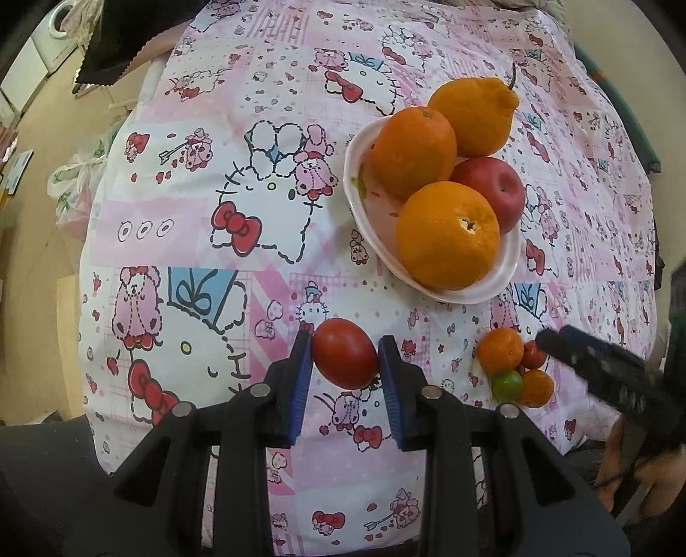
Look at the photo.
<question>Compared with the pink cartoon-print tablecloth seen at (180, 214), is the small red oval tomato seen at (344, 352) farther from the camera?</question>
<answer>nope</answer>
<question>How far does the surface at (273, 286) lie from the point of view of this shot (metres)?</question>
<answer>0.177m</answer>
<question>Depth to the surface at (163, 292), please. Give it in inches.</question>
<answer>6.1in</answer>
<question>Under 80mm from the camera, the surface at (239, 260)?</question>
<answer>nope</answer>
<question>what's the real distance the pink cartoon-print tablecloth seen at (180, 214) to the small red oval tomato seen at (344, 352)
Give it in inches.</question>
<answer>6.4in</answer>
